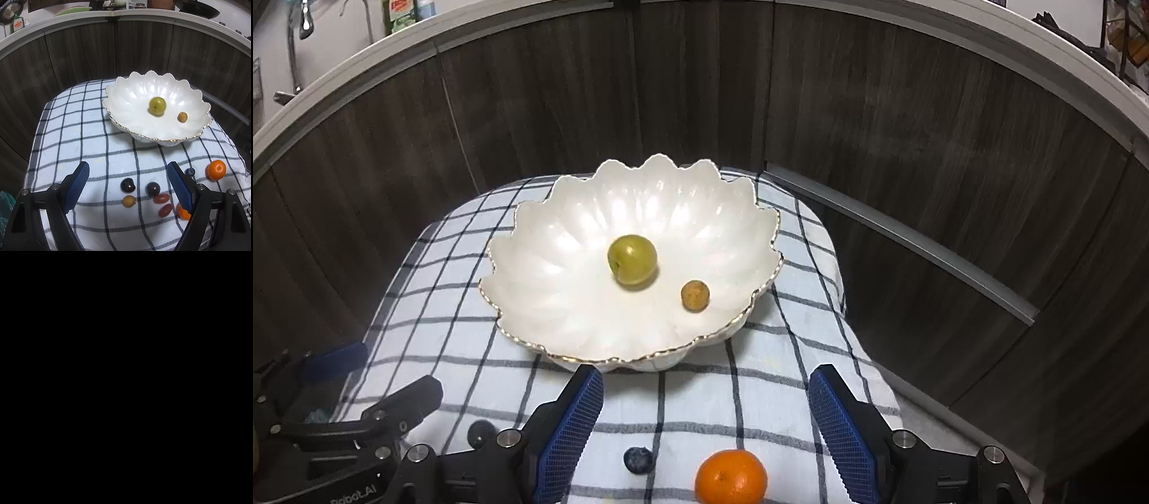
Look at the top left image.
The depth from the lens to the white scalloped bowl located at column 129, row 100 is 36 centimetres.
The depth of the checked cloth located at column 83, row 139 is 28 centimetres.
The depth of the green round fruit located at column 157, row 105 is 29 centimetres.
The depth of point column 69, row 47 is 44 centimetres.
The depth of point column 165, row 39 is 47 centimetres.
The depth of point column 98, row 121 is 32 centimetres.
